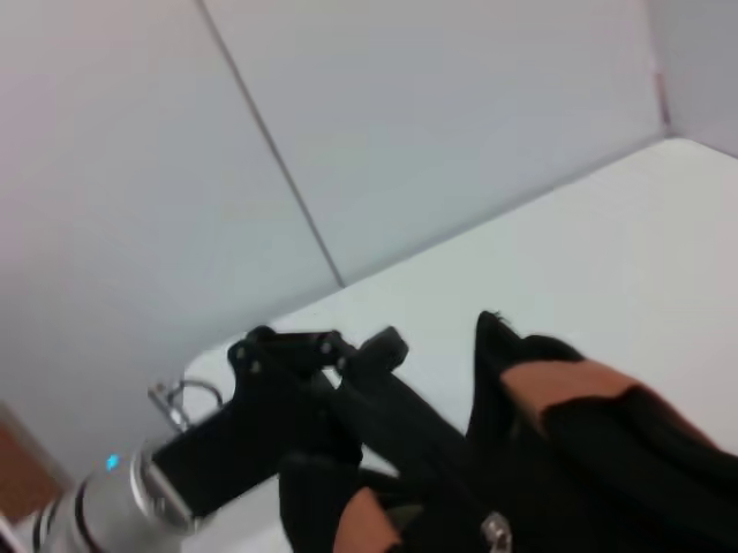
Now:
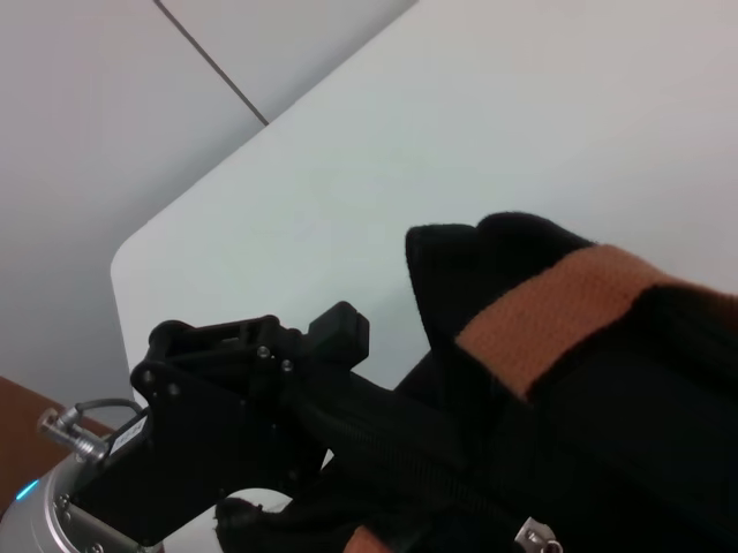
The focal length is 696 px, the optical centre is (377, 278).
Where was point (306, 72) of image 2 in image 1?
[384, 254]
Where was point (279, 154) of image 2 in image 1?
[349, 310]
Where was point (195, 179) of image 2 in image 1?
[272, 318]
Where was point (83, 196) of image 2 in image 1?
[180, 311]
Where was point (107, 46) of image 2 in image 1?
[241, 201]
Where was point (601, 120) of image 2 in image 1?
[616, 326]
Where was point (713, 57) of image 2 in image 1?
[709, 297]
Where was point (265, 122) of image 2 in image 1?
[343, 286]
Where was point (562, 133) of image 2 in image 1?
[583, 330]
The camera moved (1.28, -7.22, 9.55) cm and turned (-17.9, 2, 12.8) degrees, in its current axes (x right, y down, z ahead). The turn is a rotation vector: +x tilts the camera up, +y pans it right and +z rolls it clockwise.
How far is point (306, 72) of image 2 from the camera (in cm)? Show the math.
In image 1: (384, 254)
Lens distortion: small
With the camera's turn undone = (384, 254) rotated by (17.9, -2, -12.8) degrees = (328, 30)
Parallax in y = 30 − 72 = -42 px
Pixels from centre = 30 − 278 = -248 px
Depth = (focal length × move down − pixels from centre × move ahead) / parallax = (696 × (-7.22) − (-248) × 9.55) / (-42) = (-5025.12 − (-2368.4)) / (-42) = -2656.72 / (-42) = 63.3 cm
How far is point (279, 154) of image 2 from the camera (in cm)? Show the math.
In image 1: (349, 310)
Lens distortion: small
With the camera's turn undone = (349, 310) rotated by (17.9, -2, -12.8) degrees = (306, 98)
Parallax in y = 98 − 154 = -56 px
Pixels from centre = 98 − 278 = -180 px
Depth = (focal length × move down − pixels from centre × move ahead) / parallax = (696 × (-7.22) − (-180) × 9.55) / (-56) = (-5025.12 − (-1719)) / (-56) = -3306.12 / (-56) = 59.0 cm
